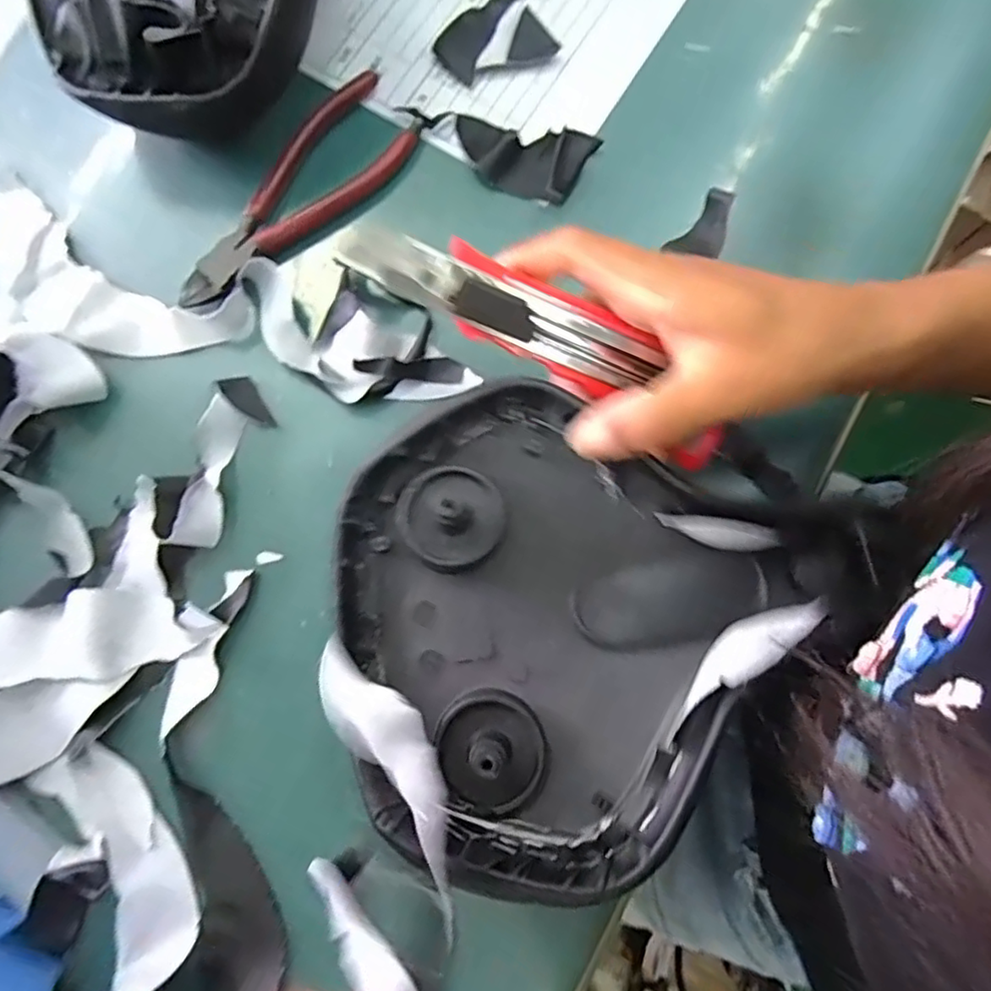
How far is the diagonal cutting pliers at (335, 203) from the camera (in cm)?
32.0
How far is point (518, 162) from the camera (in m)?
0.316
